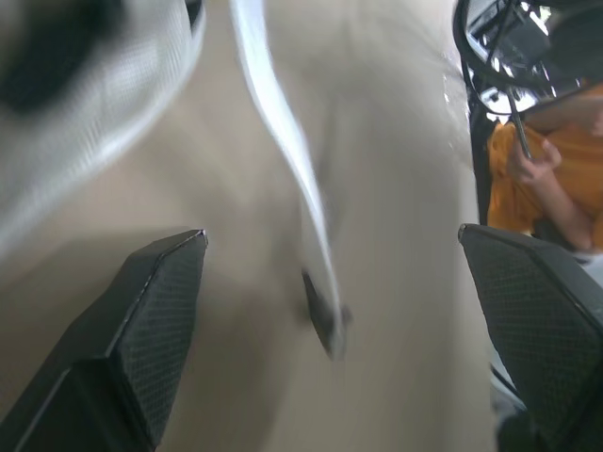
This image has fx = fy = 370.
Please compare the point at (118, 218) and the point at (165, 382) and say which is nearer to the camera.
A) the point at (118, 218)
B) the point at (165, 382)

B

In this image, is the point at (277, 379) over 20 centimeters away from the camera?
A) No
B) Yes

A

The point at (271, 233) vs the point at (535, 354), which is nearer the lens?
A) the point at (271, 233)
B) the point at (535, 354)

B

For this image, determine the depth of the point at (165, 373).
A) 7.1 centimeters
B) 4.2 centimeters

A

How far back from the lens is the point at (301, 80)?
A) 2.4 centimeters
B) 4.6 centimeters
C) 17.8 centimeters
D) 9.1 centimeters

C

